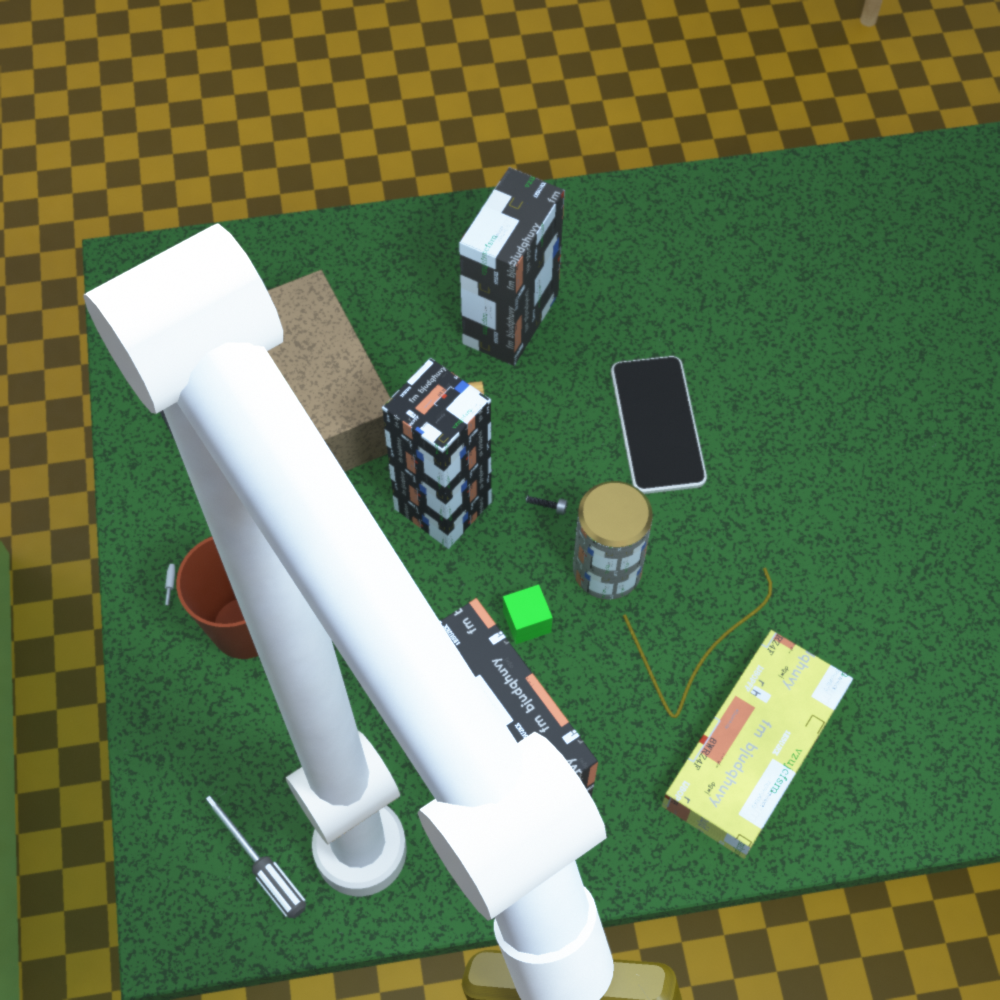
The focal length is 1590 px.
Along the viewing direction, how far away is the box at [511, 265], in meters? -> around 1.47 metres
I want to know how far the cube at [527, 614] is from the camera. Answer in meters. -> around 1.46 metres
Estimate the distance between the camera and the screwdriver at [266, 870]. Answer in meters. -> around 1.36 metres
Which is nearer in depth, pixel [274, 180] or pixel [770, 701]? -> pixel [770, 701]
